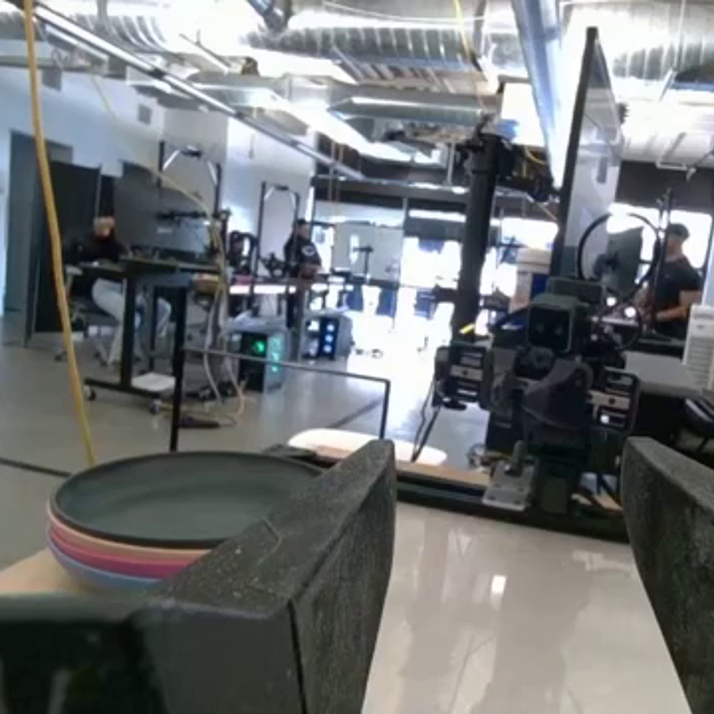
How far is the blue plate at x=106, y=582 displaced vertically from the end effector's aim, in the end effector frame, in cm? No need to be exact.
down 19 cm
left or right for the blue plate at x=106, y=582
left
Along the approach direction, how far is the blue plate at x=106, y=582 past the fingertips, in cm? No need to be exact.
21 cm
